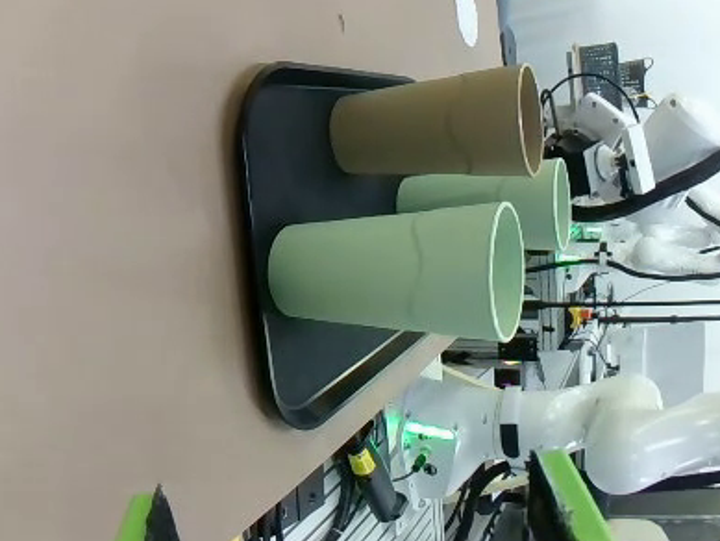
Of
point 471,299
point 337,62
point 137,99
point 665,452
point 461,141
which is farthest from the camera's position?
point 665,452

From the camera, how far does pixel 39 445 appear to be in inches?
11.14

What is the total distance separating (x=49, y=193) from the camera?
0.944ft

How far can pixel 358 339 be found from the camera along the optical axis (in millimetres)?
581

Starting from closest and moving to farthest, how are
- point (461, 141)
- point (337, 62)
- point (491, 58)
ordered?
point (461, 141) → point (337, 62) → point (491, 58)

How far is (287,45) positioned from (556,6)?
2675mm

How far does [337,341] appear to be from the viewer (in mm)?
547

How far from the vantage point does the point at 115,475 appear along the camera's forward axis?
1.074ft

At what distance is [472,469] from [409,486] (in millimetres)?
97

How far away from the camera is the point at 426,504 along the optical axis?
106.2 centimetres

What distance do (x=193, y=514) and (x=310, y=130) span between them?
28.7 cm

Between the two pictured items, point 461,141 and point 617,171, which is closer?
point 461,141

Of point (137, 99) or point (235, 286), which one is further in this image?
point (235, 286)

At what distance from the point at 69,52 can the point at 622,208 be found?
0.64 metres

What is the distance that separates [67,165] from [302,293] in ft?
0.62

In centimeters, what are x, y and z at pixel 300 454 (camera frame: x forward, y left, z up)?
(50.1, 4.5, -14.1)

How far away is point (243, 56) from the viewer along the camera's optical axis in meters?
0.42

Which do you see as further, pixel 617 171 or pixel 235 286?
pixel 617 171

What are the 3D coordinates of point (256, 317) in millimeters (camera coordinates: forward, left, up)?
(446, 69, -32)

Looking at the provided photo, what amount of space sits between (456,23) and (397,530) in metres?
0.75

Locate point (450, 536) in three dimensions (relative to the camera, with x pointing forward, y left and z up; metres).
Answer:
(1.159, -0.165, -0.487)

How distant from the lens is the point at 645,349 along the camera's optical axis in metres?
2.67

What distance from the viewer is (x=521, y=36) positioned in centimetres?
286.8
